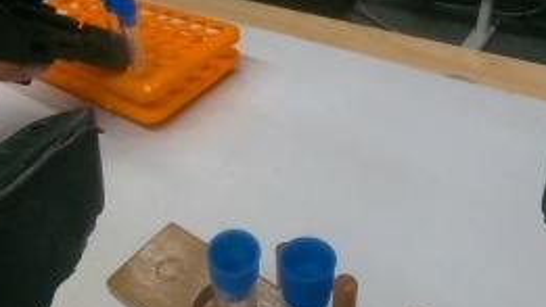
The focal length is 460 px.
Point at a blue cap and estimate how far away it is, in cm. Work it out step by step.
Position in the image: (308, 260)
Edges: (281, 277), (333, 277)
Size in pixels = 333 − 281 = 52 px
Real size ≈ 1.4 cm
Distance = focal length × real size ÷ size in pixels = 460 × 1.4 ÷ 52 = 12.4 cm
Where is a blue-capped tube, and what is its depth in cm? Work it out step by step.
Position in the image: (235, 249)
Edges: (212, 285), (254, 285)
Size in pixels = 254 − 212 = 42 px
Real size ≈ 1.3 cm
Distance = focal length × real size ÷ size in pixels = 460 × 1.3 ÷ 42 = 14.2 cm
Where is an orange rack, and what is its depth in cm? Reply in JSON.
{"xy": [189, 40], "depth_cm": 41.3}
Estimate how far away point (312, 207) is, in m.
0.30
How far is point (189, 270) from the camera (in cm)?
17.4
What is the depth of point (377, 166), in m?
0.33
